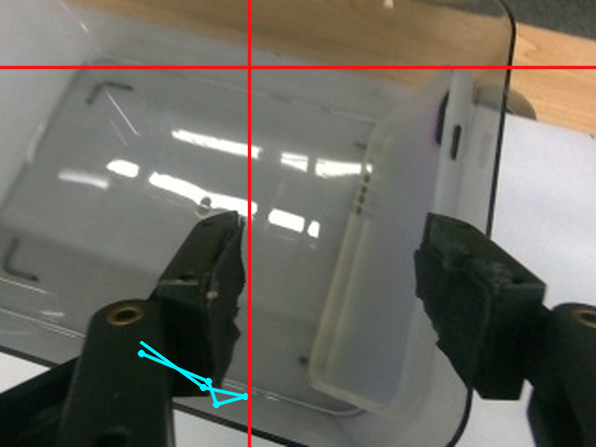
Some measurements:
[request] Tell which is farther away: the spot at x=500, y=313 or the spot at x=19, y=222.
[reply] the spot at x=19, y=222
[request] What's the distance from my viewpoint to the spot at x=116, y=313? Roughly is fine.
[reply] 70 mm
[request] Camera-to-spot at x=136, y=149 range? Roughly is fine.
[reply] 238 mm
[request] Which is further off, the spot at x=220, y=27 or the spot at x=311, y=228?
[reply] the spot at x=220, y=27
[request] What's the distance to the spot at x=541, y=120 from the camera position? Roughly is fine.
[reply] 276 mm
